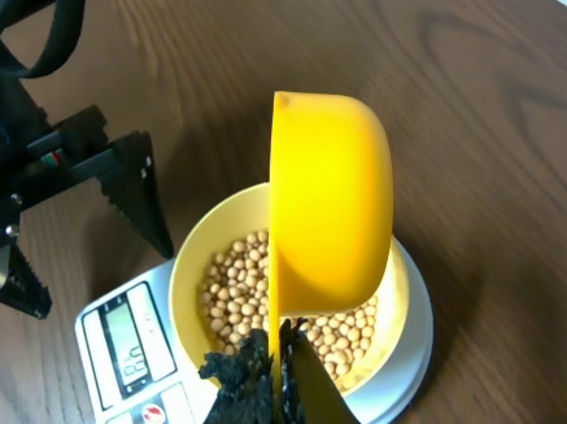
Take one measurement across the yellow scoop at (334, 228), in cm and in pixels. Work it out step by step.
Real span ≈ 2.8 cm
Edge pixels: (269, 227), (391, 229)
Span in pixels = sqrt((391 - 269)^2 + (229 - 227)^2) = 122 px
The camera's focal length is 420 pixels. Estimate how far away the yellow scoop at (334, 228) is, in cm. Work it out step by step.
Distance = focal length * real span / span in pixels = 420 * 2.8 / 122 = 9.6 cm
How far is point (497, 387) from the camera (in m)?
0.246
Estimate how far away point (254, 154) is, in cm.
35.0
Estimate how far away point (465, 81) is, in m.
0.351
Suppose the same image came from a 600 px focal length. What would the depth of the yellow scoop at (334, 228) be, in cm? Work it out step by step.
Distance = focal length * real span / span in pixels = 600 * 2.8 / 122 = 13.8 cm
